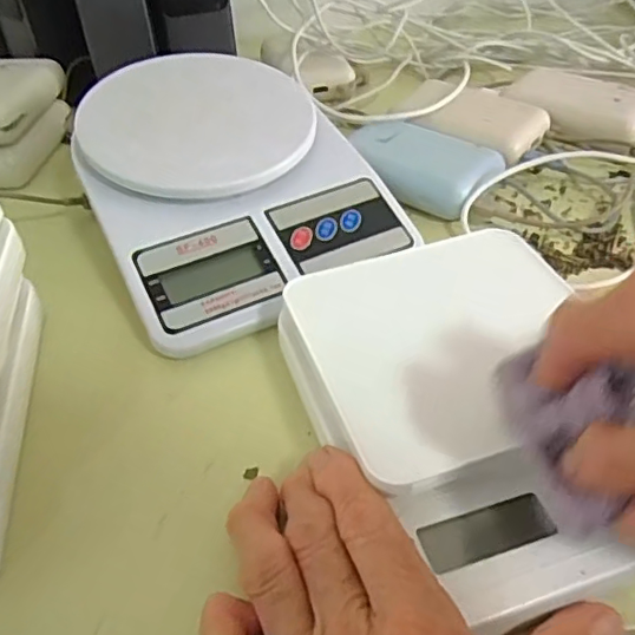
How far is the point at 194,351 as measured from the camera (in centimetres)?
33.2

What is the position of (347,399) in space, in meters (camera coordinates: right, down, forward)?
(0.012, 0.032, 0.263)

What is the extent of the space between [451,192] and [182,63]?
0.20 m

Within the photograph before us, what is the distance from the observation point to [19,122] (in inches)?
17.99

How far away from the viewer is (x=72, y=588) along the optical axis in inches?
9.63

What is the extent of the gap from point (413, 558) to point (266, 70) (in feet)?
1.14

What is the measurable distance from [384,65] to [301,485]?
0.44 m

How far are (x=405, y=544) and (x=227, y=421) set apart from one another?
119 millimetres

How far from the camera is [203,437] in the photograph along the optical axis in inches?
11.92

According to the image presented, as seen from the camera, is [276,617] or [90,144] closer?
[276,617]

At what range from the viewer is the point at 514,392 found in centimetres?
20.9

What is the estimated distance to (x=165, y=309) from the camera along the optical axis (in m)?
0.34

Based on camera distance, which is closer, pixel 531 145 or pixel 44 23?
pixel 531 145

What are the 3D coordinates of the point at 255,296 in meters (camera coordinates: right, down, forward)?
(-0.032, -0.011, 0.343)

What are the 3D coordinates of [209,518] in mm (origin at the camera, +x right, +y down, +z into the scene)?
(-43, 81, 268)

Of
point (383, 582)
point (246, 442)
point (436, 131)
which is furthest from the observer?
point (436, 131)

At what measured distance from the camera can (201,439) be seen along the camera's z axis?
0.988 feet

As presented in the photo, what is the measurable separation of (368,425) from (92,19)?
38.5cm

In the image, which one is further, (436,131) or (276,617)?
(436,131)

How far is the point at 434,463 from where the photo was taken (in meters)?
0.24

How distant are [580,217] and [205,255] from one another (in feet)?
0.73

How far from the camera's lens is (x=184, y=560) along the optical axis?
10.06 inches

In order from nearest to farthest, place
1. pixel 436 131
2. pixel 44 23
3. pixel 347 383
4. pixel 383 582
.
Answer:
pixel 383 582 → pixel 347 383 → pixel 436 131 → pixel 44 23
